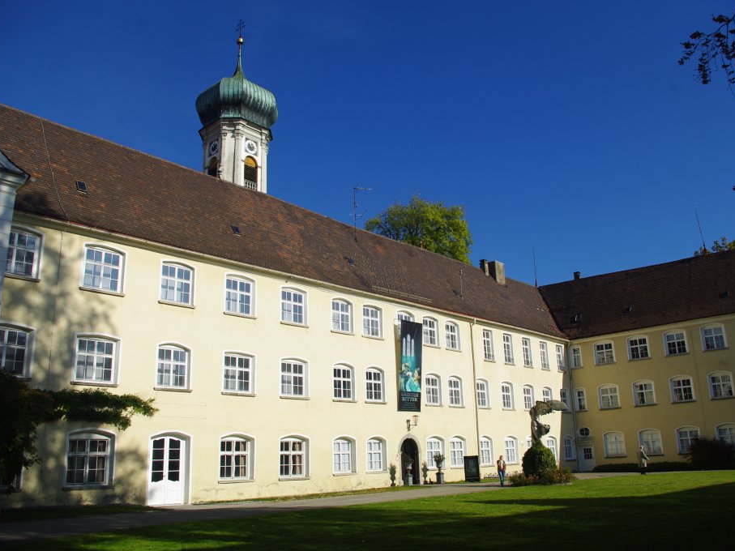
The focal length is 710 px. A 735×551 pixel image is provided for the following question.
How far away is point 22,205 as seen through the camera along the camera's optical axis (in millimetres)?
20213

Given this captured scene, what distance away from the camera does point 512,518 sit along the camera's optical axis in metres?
14.3

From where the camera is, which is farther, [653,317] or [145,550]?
[653,317]

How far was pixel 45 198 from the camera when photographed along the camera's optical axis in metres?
21.4

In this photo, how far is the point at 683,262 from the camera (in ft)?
141

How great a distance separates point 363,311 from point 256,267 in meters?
6.21

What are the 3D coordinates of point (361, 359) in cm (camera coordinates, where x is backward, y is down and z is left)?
(-2959, 348, 27)

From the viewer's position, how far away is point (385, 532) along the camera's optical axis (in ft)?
42.1

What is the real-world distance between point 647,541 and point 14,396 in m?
13.1

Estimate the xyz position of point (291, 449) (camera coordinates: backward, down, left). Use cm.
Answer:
(-2598, 632, 277)

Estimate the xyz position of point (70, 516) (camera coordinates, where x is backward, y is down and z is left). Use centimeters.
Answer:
(-1743, 585, 719)

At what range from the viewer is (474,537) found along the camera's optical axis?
11639 mm

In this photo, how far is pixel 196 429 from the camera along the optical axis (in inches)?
904

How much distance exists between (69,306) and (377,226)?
1309 inches

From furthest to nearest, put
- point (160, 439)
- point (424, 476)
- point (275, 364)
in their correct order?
1. point (424, 476)
2. point (275, 364)
3. point (160, 439)

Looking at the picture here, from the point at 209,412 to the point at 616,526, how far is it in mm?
14702

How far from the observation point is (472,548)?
10401 millimetres

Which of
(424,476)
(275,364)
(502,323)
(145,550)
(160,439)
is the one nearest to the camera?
(145,550)

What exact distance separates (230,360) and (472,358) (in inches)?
586

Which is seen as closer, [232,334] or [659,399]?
[232,334]

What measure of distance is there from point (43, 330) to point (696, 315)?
109 feet

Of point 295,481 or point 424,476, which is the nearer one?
point 295,481

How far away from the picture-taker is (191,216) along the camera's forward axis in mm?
26102
